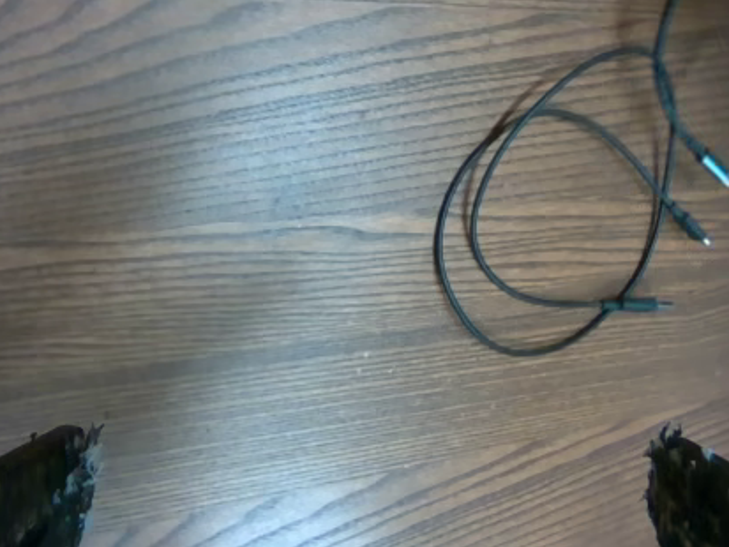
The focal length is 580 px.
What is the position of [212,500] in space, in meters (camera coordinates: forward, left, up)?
(0.335, 0.087, -0.131)

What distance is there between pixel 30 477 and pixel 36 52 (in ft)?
0.877

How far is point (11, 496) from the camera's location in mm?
77

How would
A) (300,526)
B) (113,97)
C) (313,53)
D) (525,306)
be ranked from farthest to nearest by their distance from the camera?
(525,306) > (300,526) > (313,53) > (113,97)

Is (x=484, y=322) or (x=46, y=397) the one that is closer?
(x=46, y=397)

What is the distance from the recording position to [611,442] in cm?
41.3

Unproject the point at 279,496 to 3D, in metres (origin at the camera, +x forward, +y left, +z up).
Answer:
(0.346, 0.050, -0.133)

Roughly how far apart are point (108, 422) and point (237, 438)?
0.229ft

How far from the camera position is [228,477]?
336mm

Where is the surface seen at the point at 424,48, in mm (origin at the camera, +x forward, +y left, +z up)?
(335, -36, 133)

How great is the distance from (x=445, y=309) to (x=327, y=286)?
7.8 cm

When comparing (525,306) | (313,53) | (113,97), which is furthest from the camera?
(525,306)

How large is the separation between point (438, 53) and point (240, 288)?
0.180 meters

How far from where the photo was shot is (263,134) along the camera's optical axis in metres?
0.315

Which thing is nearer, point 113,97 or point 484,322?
point 113,97

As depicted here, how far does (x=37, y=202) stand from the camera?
0.947 ft

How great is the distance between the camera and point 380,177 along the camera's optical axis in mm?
337

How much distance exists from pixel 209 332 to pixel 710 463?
0.276 metres

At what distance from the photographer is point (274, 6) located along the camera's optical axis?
0.308m

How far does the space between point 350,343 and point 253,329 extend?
2.30 inches

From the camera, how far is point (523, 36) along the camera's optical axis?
35.2cm

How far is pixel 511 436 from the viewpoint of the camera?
387mm

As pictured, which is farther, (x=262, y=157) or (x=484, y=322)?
(x=484, y=322)
